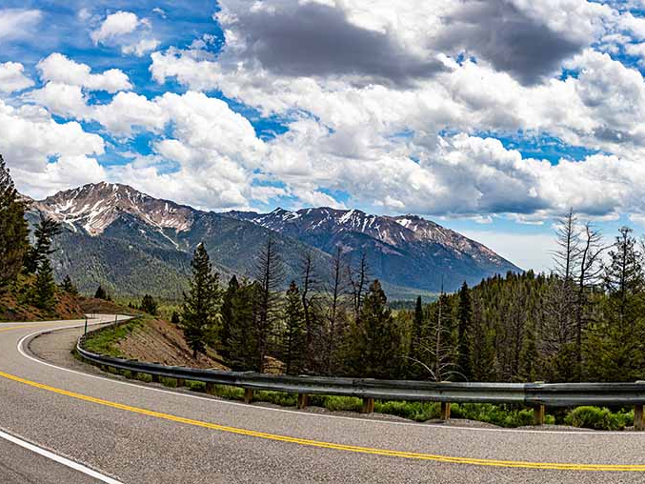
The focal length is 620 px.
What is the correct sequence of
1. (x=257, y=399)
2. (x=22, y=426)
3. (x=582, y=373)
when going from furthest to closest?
(x=582, y=373) > (x=257, y=399) > (x=22, y=426)

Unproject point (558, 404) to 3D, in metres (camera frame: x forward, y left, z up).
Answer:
(10.94, -4.22, -2.90)

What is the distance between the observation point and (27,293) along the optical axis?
7038 centimetres

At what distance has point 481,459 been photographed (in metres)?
8.02

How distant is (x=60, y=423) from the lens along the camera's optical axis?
1036 cm

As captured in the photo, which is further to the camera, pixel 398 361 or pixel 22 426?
pixel 398 361

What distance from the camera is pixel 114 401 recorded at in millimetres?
13132

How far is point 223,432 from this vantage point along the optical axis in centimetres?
996

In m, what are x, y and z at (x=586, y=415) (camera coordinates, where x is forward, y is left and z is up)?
(11.16, -4.82, -3.18)

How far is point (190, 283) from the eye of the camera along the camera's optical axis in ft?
236

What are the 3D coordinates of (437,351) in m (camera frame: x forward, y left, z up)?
(38.37, -7.18, -6.78)

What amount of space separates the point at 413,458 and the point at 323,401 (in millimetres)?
6008

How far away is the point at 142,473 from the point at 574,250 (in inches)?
1293

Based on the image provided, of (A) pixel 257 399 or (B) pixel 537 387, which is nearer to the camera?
(B) pixel 537 387

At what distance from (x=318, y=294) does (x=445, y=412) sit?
44.7 meters

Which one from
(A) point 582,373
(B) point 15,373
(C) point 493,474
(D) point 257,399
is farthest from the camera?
(A) point 582,373

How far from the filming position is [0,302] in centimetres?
6312

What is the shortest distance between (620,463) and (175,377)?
12.3 metres

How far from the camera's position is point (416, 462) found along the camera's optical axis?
791 cm

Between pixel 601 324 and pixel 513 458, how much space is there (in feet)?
128

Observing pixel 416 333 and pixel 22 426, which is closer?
pixel 22 426

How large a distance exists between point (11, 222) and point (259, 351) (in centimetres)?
3153

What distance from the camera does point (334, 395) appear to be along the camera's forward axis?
13172 millimetres
